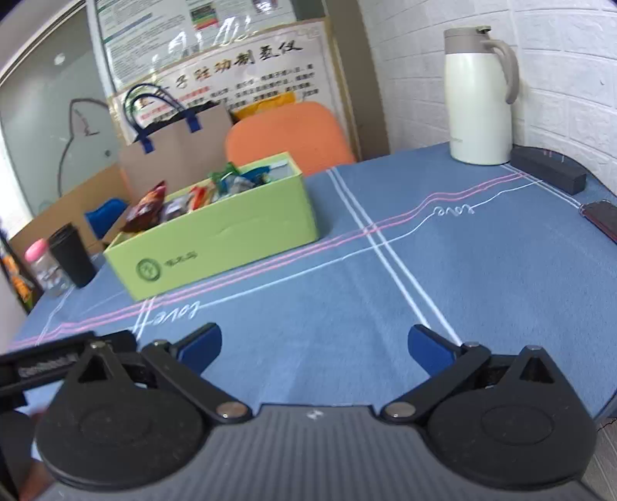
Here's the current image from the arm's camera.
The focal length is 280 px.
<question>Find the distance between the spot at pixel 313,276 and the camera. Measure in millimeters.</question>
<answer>310</answer>
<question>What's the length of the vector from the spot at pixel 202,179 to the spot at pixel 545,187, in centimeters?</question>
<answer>94.7</answer>
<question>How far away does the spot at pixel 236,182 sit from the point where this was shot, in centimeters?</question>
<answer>34.6</answer>
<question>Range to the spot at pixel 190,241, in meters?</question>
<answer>0.329</answer>
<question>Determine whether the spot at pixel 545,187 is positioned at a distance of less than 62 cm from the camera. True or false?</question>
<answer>true</answer>
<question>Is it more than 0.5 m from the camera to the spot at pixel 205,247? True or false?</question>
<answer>false</answer>
